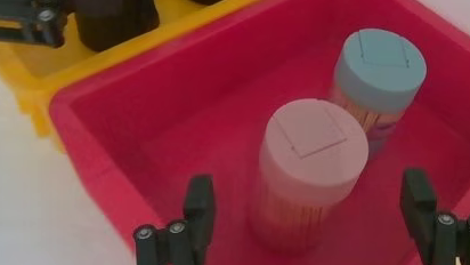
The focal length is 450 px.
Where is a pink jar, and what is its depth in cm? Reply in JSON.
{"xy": [309, 157], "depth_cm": 19.9}
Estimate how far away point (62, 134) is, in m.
0.201
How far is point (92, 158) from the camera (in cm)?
19.6
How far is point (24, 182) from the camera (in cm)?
25.2
